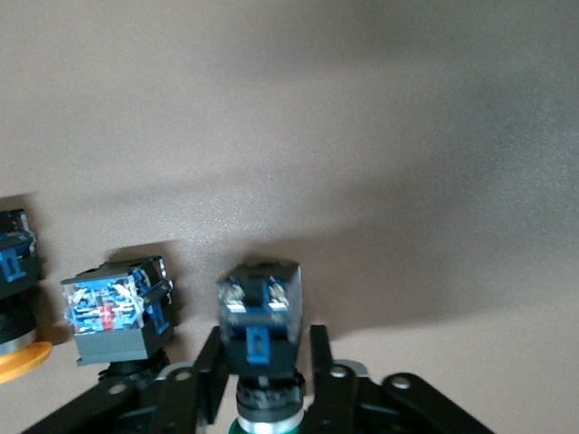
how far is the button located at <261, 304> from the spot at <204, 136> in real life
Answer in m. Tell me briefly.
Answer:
Best guess: 0.08 meters.
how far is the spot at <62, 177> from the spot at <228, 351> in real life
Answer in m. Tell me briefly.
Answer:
Best guess: 0.12 meters.
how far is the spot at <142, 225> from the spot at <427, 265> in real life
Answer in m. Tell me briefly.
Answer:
Best guess: 0.13 meters.
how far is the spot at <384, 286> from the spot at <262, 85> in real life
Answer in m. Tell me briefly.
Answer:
Best guess: 0.10 meters.
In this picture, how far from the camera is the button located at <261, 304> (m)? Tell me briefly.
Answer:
Depth: 0.13 meters.
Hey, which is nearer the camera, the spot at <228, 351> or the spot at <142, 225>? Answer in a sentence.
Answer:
The spot at <228, 351> is the nearer one.
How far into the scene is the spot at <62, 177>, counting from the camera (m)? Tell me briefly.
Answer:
Roughly 0.17 meters from the viewpoint.
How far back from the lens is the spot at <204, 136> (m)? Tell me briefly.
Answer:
Approximately 0.16 meters.
